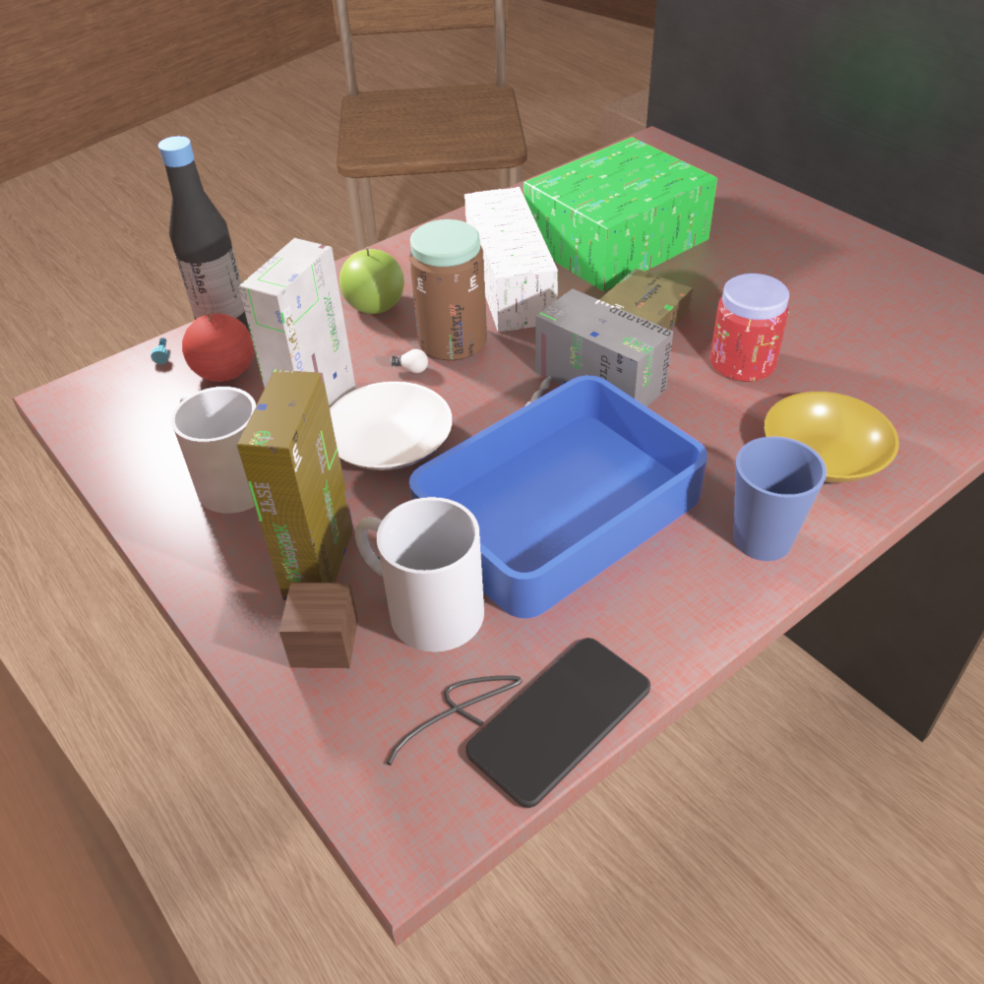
**Question:** What does the mug at column 430, row 595 measure lengthwise?
**Answer:** 12.3 centimetres

**Question:** The cup at column 767, row 512 width?
**Answer:** 6.3 centimetres

**Question:** For the box at column 299, row 317 and the mug at column 430, row 595, which is farther from the camera?
**Answer:** The box

**Question:** Can you estimate how wide the mug at column 430, row 595 actually is?
**Answer:** 8.0 centimetres

**Question:** What distance separates the box at column 299, row 317 from the cup at column 767, row 512?
**Answer:** 44.7 centimetres

**Question:** Tell me the actual length of the cup at column 767, row 512.
**Answer:** 10.5 centimetres

